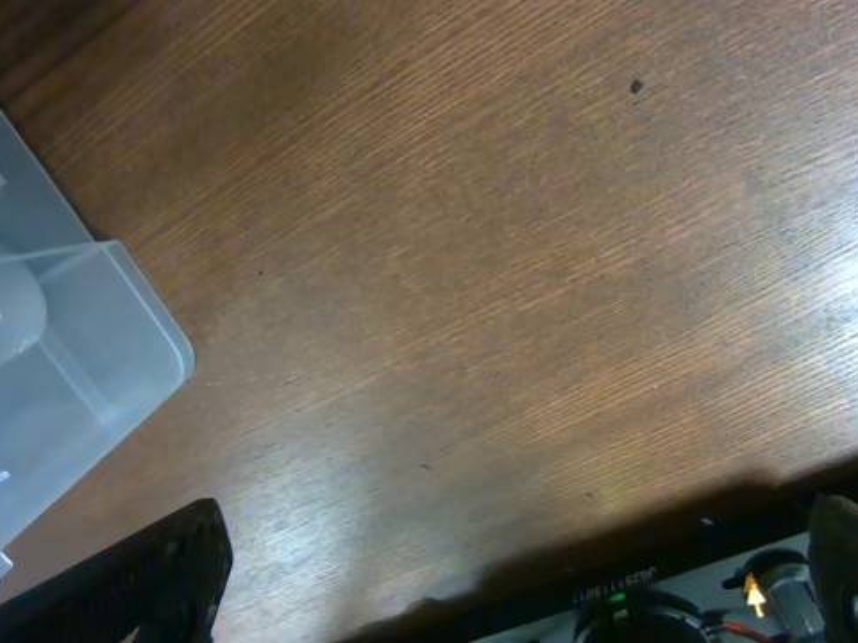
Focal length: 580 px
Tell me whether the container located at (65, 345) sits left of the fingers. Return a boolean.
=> true
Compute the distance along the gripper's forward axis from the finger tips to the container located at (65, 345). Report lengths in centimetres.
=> 18.5 cm
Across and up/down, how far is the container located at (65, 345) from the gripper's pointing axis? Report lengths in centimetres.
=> 22.4 cm to the left / 6.2 cm down
